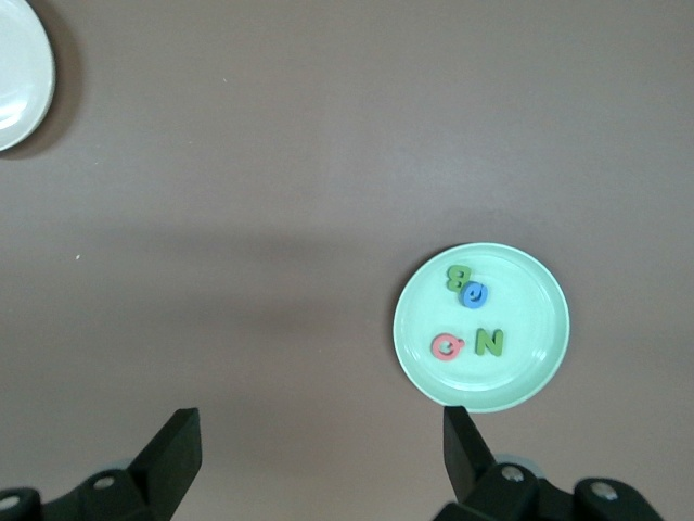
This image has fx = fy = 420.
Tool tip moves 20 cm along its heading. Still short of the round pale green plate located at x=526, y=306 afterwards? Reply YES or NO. YES.
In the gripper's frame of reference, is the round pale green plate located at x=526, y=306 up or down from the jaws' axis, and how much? Down by 3.0 cm.
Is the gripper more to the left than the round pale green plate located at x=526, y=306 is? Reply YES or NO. YES.
